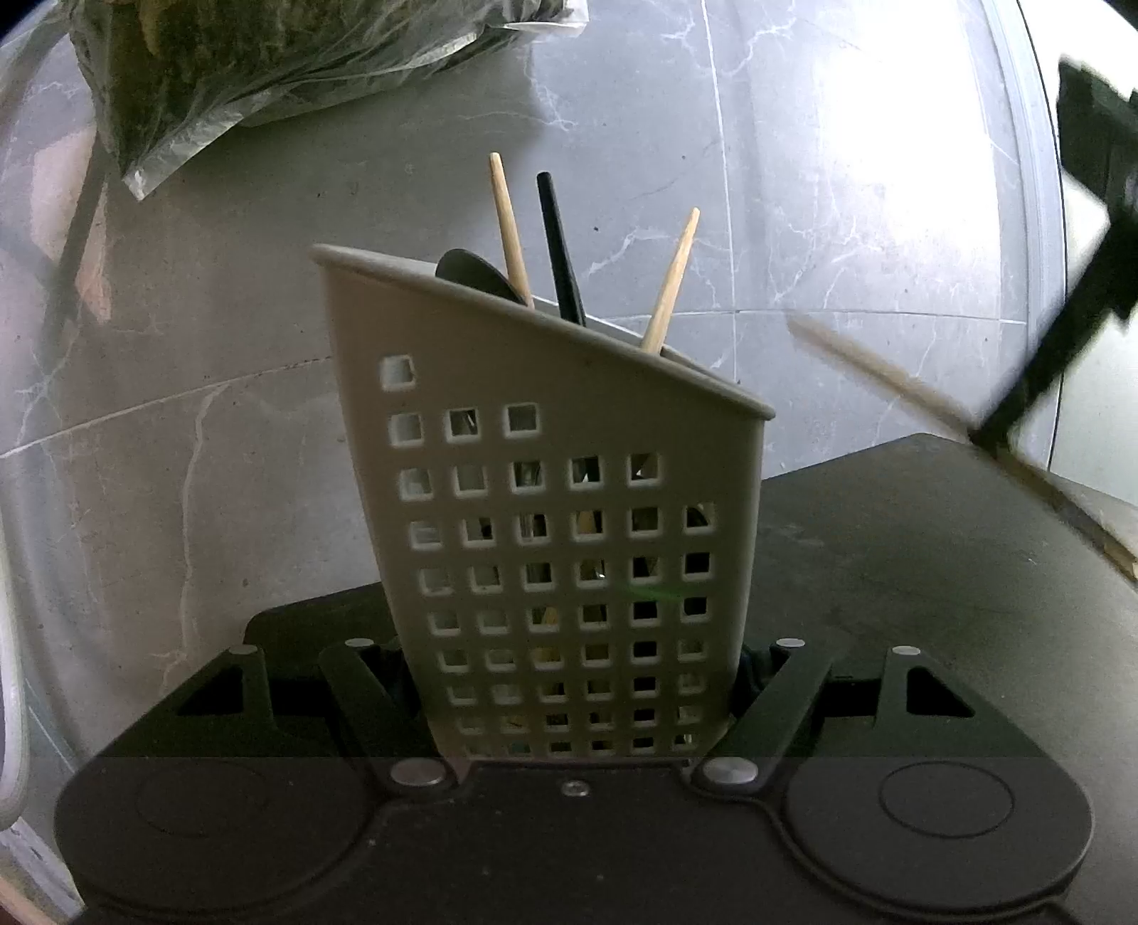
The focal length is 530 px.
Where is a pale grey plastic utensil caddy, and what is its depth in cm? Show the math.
Pixel: (548, 513)
Opposite edges: (362, 500), (755, 517)
Span in the image = √((755 - 362)² + (517 - 500)²) = 393 px
Real span ≈ 6.6 cm
Depth = focal length · real span / span in the image = 530 · 6.6 / 393 = 8.9 cm
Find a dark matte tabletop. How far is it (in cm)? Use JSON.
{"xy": [888, 569], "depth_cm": 27.8}
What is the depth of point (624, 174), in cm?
30.5
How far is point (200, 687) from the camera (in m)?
0.07
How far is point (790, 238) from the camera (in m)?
0.38
